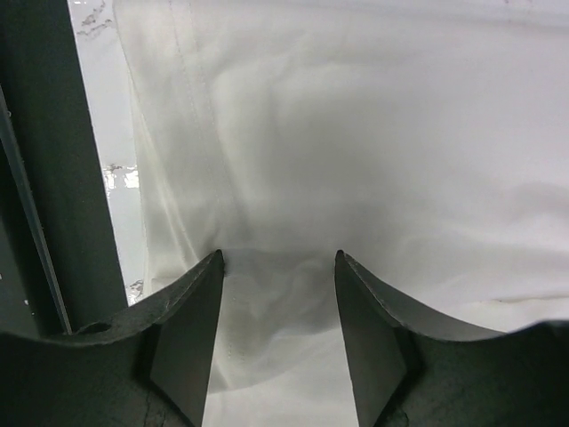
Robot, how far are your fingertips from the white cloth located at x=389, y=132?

7.1cm

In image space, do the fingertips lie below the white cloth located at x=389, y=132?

yes

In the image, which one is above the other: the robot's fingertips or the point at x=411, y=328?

the robot's fingertips

